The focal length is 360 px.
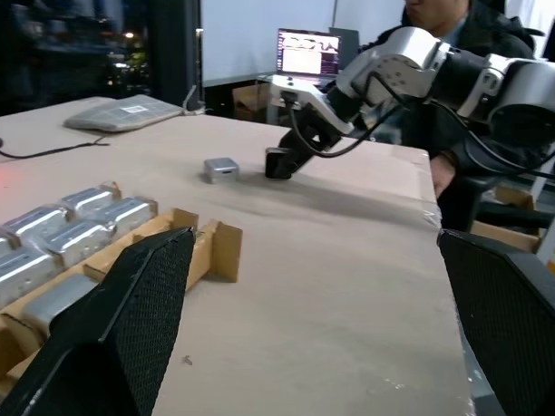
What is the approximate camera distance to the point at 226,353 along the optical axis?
232 millimetres

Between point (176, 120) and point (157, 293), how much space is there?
69.9 centimetres

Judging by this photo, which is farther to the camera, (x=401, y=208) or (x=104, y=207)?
(x=401, y=208)

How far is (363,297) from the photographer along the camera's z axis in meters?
0.29

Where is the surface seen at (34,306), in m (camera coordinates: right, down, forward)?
(-0.138, 0.056, 0.202)

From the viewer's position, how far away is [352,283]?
30.7cm

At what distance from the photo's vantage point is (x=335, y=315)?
0.27 m

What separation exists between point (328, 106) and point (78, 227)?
0.29 metres

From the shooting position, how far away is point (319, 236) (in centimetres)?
37.1

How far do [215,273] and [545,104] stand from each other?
32.8cm

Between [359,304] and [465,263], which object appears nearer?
[465,263]

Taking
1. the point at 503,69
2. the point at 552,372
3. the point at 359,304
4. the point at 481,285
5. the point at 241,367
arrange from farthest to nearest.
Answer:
the point at 503,69
the point at 359,304
the point at 241,367
the point at 481,285
the point at 552,372

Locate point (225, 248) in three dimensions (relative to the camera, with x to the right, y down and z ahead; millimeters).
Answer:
(-42, 33, 292)

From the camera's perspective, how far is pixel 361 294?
294 mm

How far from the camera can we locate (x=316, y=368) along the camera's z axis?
0.23m

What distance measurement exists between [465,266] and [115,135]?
62.4 cm

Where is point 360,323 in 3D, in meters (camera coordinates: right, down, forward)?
(0.062, 0.086, 0.266)

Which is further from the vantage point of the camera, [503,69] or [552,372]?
[503,69]

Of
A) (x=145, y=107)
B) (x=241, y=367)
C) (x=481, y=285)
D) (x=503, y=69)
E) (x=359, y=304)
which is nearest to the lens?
(x=481, y=285)

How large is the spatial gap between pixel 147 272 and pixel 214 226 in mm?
229

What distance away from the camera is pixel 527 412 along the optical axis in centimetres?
6.5

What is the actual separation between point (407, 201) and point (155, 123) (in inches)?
19.13

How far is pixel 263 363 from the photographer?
8.94 inches
